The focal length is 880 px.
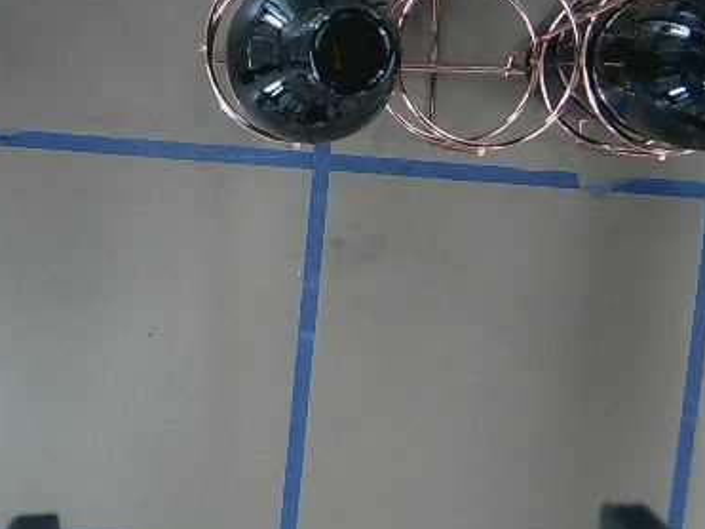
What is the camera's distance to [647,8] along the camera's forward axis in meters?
0.381

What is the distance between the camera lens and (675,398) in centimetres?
56.4

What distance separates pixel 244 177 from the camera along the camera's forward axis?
50.7cm

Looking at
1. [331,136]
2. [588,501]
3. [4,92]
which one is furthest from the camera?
[588,501]

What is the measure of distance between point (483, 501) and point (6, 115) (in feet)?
1.202

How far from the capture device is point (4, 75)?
479mm

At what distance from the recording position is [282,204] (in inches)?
20.18

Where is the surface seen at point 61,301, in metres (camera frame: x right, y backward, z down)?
(-0.170, -0.504, 0.022)

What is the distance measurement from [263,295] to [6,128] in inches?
6.99

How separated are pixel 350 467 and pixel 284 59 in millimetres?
303

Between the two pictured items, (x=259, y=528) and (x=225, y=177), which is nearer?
(x=225, y=177)

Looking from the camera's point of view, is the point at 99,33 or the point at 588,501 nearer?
the point at 99,33

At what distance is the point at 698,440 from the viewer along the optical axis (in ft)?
1.871

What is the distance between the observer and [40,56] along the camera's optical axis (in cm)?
48.0

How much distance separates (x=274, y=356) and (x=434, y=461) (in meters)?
0.117

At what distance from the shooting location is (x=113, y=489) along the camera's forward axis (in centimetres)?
52.6

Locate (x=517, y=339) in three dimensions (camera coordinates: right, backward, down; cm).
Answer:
(9.8, -54.5, 4.4)

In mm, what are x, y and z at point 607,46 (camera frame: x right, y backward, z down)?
(113, -399, -97)

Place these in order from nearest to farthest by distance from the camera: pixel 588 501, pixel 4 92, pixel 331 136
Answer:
pixel 331 136, pixel 4 92, pixel 588 501

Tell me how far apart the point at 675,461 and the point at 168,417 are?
1.022ft

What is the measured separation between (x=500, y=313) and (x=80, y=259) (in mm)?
251

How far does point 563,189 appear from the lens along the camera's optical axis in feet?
1.753
